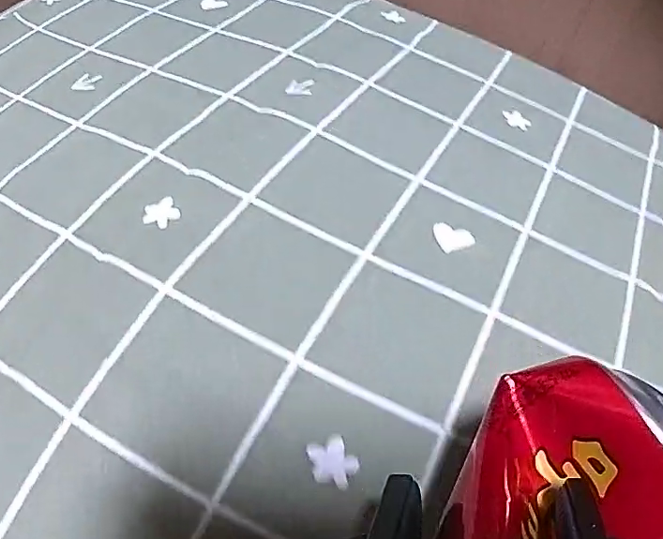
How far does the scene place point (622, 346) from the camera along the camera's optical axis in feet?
0.61

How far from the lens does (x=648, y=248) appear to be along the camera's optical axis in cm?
22.4

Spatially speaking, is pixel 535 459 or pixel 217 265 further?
pixel 217 265

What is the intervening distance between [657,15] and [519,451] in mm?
276

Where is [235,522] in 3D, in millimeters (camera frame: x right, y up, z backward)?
(-27, -62, -135)

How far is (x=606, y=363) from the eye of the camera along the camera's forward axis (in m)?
0.18

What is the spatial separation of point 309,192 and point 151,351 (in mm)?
85

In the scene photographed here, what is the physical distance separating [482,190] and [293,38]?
0.14 m

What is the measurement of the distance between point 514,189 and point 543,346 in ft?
0.26

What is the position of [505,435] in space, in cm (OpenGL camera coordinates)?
(3.6, -3.5, -11.4)

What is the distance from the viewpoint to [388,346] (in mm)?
175

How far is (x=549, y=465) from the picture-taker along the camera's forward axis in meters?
0.11

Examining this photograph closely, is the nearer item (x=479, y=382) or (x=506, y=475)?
(x=506, y=475)

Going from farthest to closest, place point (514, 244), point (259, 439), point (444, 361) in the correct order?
point (514, 244) → point (444, 361) → point (259, 439)

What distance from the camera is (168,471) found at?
14.1 cm

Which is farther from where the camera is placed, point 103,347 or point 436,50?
point 436,50

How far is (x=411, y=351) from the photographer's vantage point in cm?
17.5

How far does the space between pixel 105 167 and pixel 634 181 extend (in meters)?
0.24

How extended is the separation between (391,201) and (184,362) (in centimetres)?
10.0

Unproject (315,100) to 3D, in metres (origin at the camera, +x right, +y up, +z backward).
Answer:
(-0.010, 0.076, -0.254)

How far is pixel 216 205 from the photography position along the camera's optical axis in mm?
204

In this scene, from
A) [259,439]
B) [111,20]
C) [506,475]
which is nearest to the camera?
[506,475]

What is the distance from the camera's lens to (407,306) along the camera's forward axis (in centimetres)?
18.6
